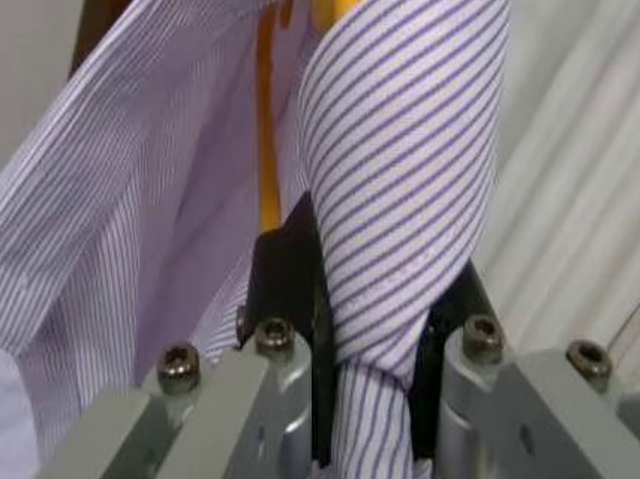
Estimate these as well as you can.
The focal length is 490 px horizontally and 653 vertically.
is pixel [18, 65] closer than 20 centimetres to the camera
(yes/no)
no
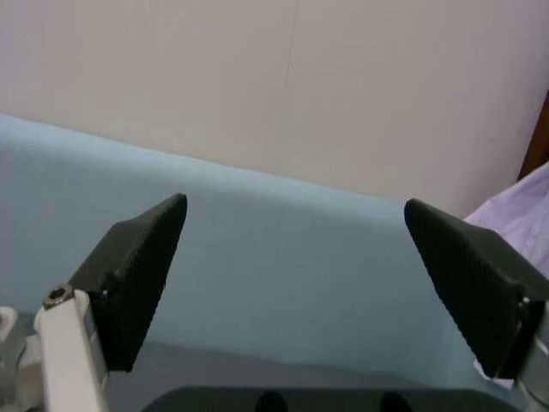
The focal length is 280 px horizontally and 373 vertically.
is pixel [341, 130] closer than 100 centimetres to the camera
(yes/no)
yes
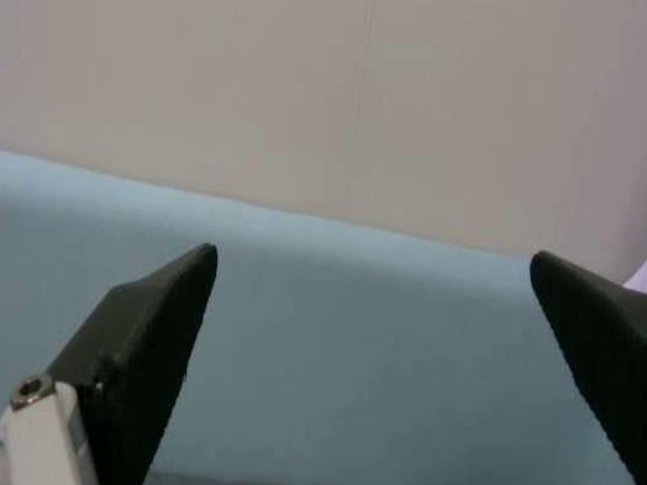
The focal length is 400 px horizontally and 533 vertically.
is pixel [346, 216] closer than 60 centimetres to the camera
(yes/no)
no
